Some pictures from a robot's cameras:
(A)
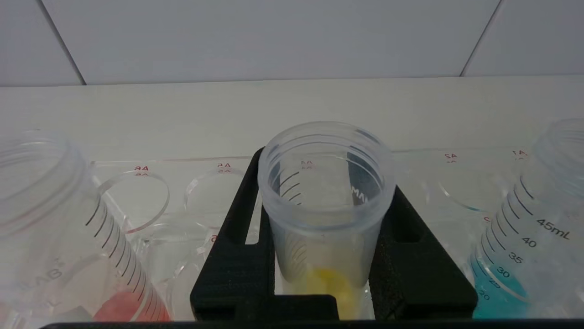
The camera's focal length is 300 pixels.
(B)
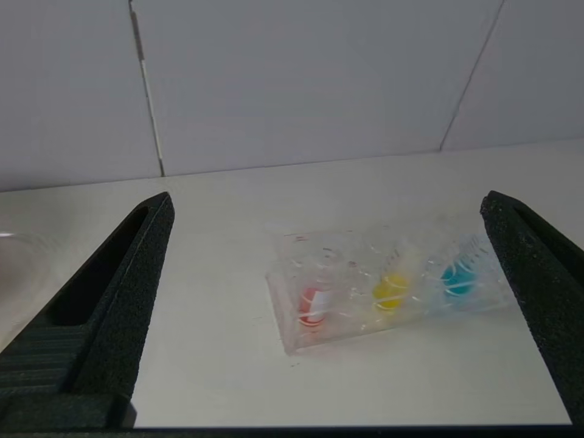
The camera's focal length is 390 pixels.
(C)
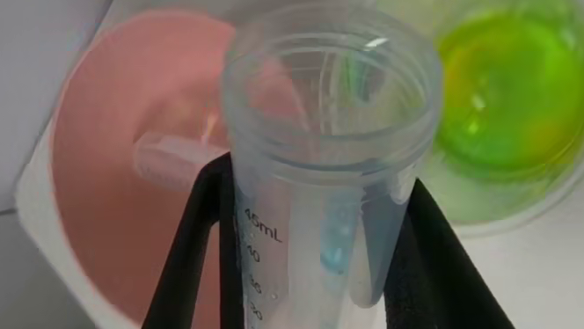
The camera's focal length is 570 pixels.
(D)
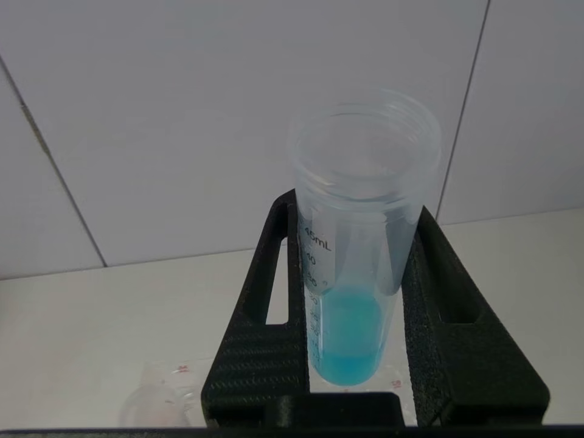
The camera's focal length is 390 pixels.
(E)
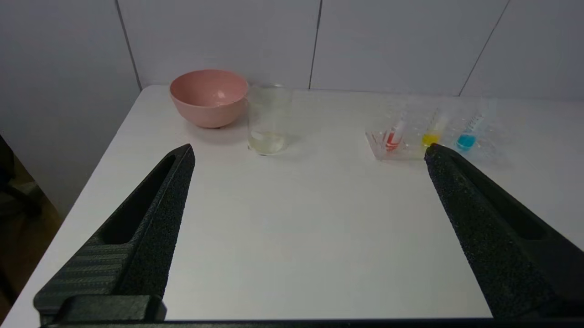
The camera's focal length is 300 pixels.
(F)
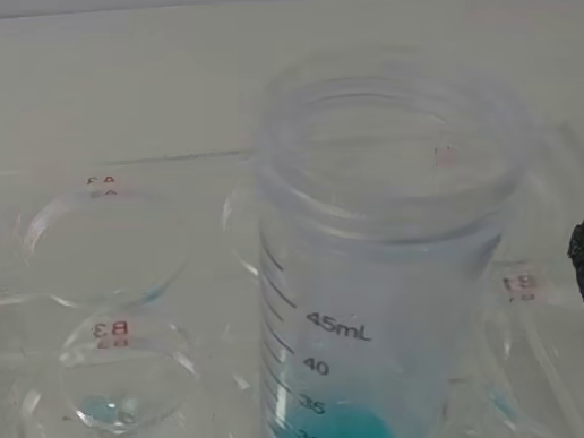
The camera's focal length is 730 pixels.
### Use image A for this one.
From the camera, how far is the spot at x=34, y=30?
26.3 cm.

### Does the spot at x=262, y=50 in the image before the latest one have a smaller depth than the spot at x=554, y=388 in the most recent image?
No.

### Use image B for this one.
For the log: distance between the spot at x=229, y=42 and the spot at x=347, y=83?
14.8 cm.

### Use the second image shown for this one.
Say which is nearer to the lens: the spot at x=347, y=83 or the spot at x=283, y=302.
The spot at x=283, y=302.

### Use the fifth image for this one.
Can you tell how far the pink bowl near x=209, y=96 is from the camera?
61.2 cm.

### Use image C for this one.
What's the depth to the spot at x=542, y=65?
24.6 cm.

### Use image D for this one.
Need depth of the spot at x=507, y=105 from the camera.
38.6 cm.

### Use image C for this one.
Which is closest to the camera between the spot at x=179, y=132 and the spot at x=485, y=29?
The spot at x=485, y=29.

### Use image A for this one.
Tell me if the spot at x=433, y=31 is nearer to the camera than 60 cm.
Yes.

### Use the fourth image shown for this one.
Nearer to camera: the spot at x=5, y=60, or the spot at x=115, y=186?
The spot at x=5, y=60.

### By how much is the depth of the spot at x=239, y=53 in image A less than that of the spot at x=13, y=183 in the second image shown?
16.0 cm.

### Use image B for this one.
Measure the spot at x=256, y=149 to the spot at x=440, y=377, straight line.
33.0 cm.

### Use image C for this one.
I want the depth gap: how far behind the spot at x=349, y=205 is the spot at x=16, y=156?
29.6 cm.

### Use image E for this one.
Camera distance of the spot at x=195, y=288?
35.0 cm.

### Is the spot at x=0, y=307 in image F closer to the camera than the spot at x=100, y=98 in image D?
Yes.

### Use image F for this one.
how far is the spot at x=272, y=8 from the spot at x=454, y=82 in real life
8.8 cm.

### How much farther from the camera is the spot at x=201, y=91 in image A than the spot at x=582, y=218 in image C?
5.2 cm.

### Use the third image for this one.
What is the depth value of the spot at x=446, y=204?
27.5 cm.

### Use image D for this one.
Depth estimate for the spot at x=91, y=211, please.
41.1 cm.

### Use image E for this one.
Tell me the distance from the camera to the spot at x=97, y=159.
86.4 cm.

